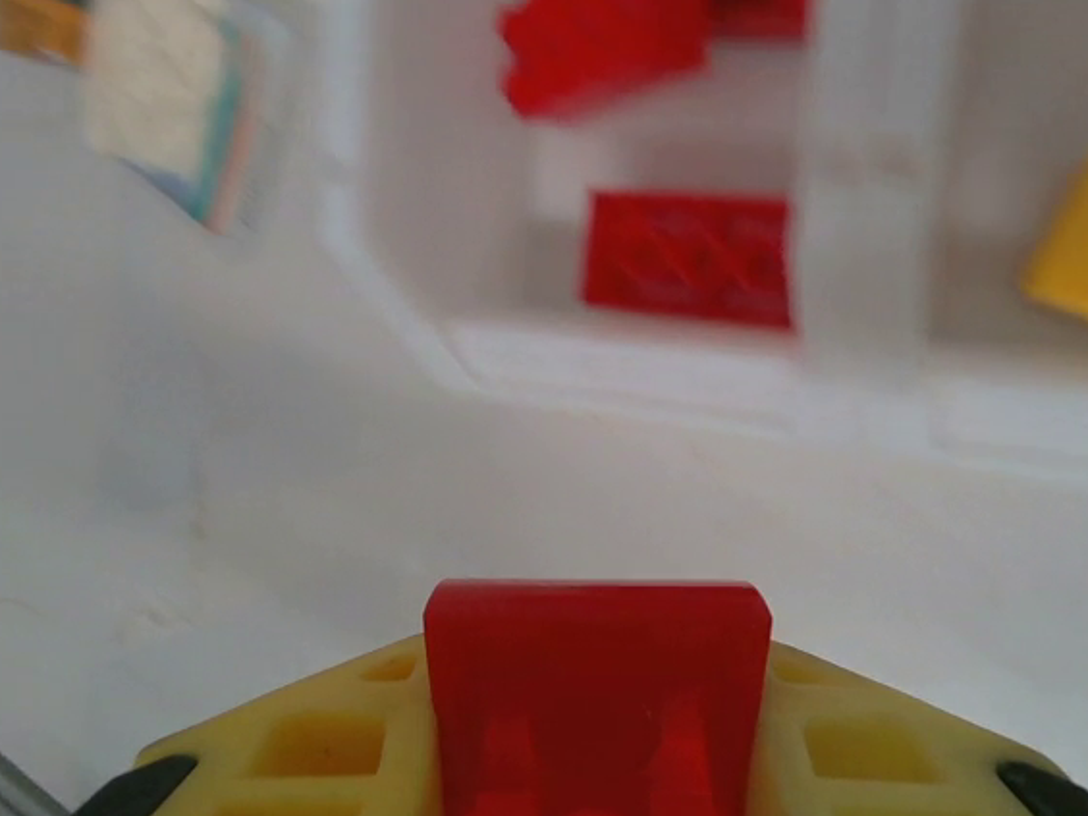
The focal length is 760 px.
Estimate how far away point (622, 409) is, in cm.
19.8
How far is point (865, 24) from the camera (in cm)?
12.1
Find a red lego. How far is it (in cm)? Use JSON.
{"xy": [598, 705], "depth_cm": 6.9}
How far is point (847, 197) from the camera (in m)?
0.124
